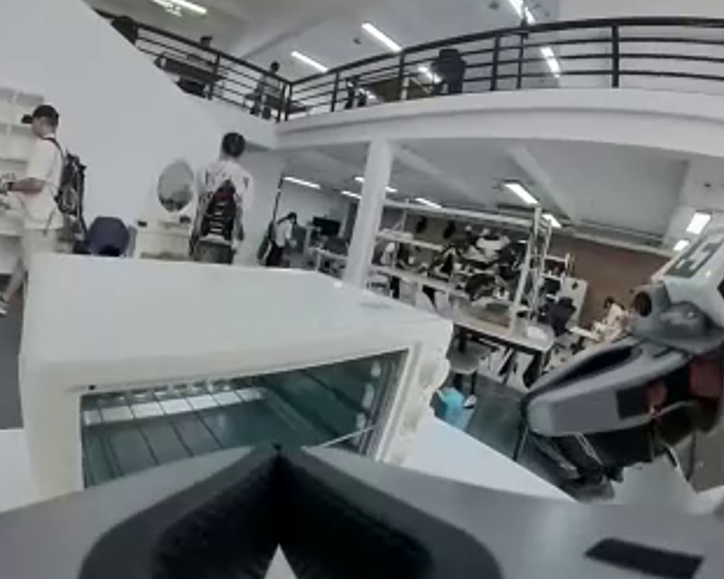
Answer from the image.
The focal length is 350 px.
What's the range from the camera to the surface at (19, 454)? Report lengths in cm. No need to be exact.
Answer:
29 cm.
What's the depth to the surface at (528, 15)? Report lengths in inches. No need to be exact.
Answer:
166 in.
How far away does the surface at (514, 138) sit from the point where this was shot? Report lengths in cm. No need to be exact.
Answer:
329 cm.
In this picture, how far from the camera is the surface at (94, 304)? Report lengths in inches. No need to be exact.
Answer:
8 in.
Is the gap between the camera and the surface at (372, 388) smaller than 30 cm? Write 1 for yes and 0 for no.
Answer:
0
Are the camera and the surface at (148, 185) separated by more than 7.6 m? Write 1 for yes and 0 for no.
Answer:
0
